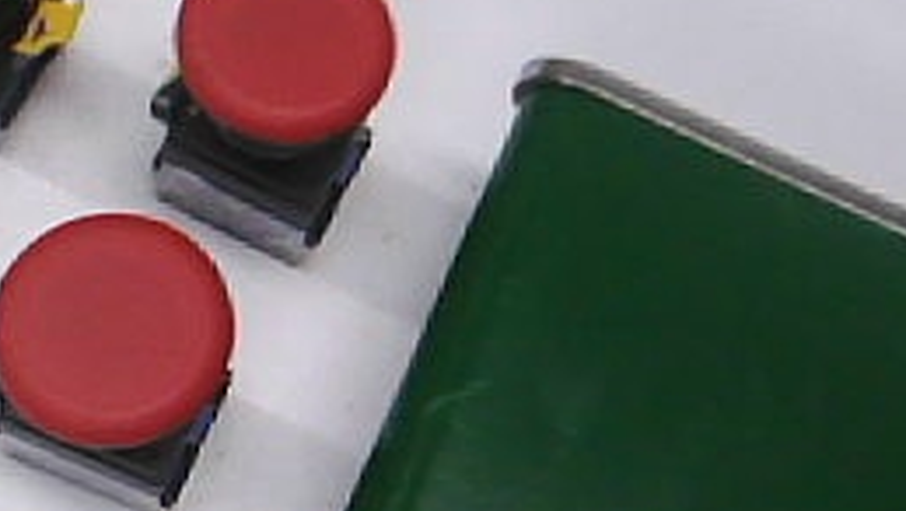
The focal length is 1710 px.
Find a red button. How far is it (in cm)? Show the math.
Location: (113, 316)
Edges: (111, 215), (111, 446)
Span in pixels = 446 - 215 = 231 px
True span ≈ 3.7 cm
Distance from the camera = focal length * true span / span in pixels = 1710 * 3.7 / 231 = 27.4 cm
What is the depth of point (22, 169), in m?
0.352
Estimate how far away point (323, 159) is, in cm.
32.4
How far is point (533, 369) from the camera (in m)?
0.285
